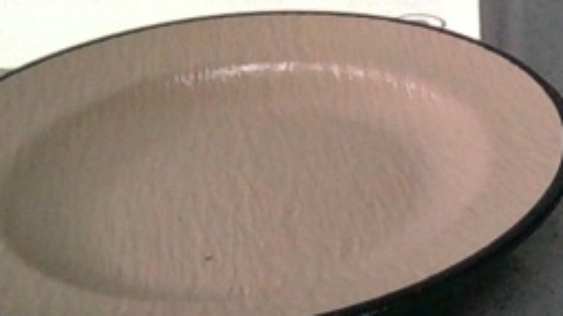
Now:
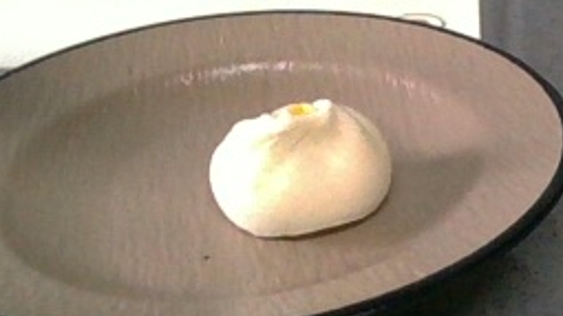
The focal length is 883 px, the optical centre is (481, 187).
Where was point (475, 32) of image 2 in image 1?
[475, 32]
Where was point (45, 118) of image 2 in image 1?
[46, 119]
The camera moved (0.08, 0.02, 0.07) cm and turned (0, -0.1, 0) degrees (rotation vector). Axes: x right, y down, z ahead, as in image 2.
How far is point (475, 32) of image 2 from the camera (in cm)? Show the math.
In image 1: (475, 32)
Lens distortion: small
With the camera's turn undone = (475, 32) rotated by (0, 0.1, 0) degrees = (477, 32)
Parallax in x = 477 - 475 = 2 px, too small to triangulate
Estimated depth ~ 50.8 cm
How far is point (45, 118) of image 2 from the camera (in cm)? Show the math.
In image 1: (46, 119)
Lens distortion: small
With the camera's turn undone = (46, 119) rotated by (0, 0.1, 0) degrees = (48, 119)
Parallax in x = 48 - 45 = 3 px, too small to triangulate
Estimated depth ~ 32.7 cm
